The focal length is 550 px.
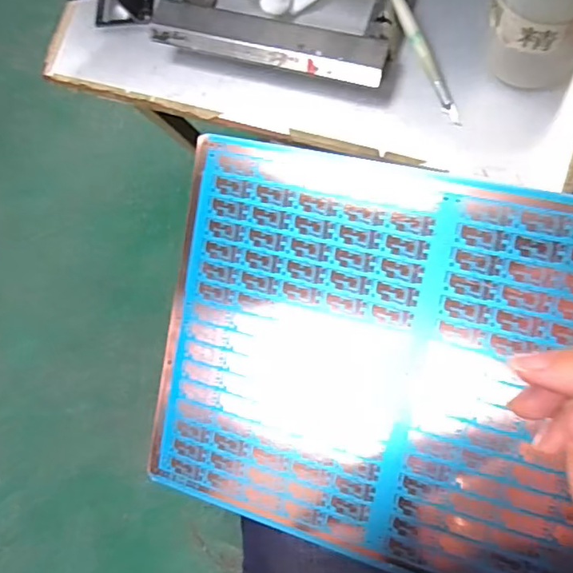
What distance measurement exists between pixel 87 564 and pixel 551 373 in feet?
3.445

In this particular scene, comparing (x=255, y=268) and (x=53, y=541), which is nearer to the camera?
(x=255, y=268)

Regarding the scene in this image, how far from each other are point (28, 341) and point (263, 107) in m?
0.801

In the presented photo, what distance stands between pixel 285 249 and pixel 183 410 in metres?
0.136

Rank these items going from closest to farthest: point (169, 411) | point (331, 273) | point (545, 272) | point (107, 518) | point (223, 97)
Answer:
point (545, 272)
point (331, 273)
point (169, 411)
point (223, 97)
point (107, 518)

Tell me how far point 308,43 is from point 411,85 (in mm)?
87

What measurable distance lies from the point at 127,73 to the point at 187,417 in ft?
1.006

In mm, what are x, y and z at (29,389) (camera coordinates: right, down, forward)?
(-475, 191, 1060)

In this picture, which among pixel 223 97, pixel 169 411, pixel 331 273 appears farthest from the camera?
pixel 223 97

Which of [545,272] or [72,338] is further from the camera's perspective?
[72,338]

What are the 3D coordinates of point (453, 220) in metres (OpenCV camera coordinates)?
(0.096, -0.038, 0.310)

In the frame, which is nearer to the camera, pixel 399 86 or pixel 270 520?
pixel 270 520

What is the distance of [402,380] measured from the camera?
332 millimetres

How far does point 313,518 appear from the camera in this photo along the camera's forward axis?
362 millimetres

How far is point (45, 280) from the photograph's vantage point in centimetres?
107.2

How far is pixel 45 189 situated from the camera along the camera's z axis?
112.6 cm

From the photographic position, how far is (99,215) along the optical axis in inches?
41.40

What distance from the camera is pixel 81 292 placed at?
1.060 metres

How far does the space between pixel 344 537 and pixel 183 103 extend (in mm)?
364

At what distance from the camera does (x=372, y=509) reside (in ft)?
1.143

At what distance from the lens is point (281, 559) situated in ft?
1.236

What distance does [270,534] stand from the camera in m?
0.383

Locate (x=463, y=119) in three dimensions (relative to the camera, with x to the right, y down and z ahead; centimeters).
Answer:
(13.7, -12.9, 41.9)
